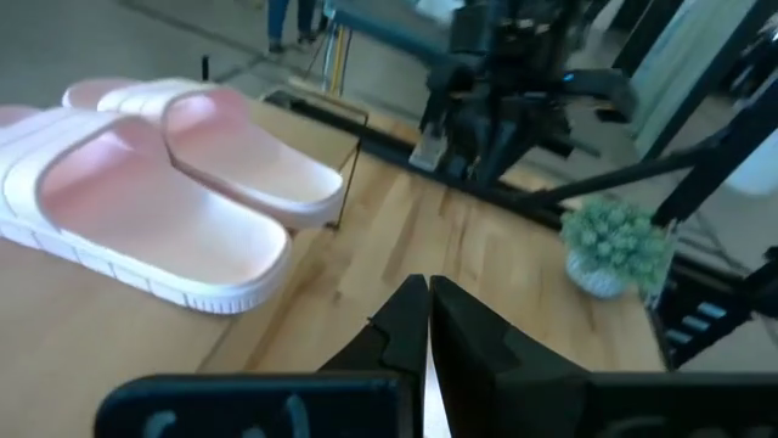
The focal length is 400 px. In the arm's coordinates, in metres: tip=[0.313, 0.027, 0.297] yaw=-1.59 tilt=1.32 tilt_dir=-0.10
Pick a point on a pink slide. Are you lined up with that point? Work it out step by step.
Pink slide: at (227, 153)
Where the gripper would land, going straight down: below the picture
Gap right in the picture ≈ -0.124 m
Gap up in the picture ≈ 0.224 m
Picture right, in the arm's axes = (cos(yaw), sin(yaw)) = (cos(-1.59), sin(-1.59)) = (-0.019, -1.000)
Picture up, in the arm's axes = (-sin(yaw), cos(yaw)) = (1.000, -0.019)
Move = gap right · picture right + gap up · picture up = -0.124 · (-0.019, -1.000) + 0.224 · (1.000, -0.019) = (0.226, 0.120) m
Target = tip + move = (0.313, 0.027) + (0.226, 0.120) = (0.539, 0.147) m
Distance to move = √(0.226² + 0.120²) = 0.256 m
Lined up (within 0.02 m)? 0.256 ≥ 0.02, so no
